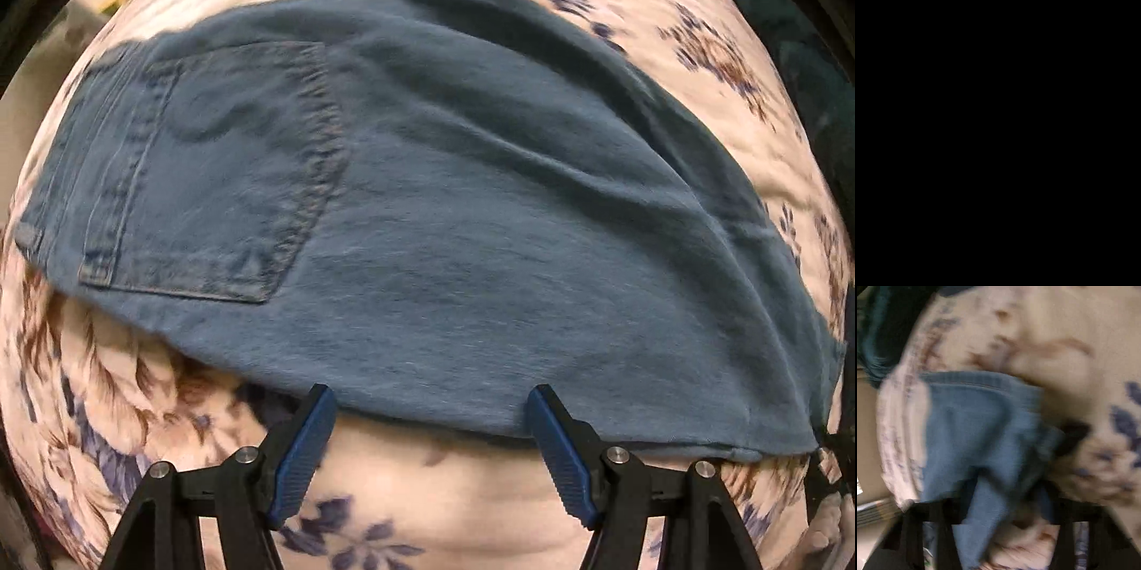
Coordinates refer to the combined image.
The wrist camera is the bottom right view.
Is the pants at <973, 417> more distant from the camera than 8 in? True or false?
False
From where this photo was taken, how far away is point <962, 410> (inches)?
About 5.8 in
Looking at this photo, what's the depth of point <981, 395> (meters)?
About 0.132 m
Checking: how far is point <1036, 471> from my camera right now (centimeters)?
About 10.4 cm
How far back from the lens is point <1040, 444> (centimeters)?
About 10.2 cm
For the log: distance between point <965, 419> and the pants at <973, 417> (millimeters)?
About 12 mm
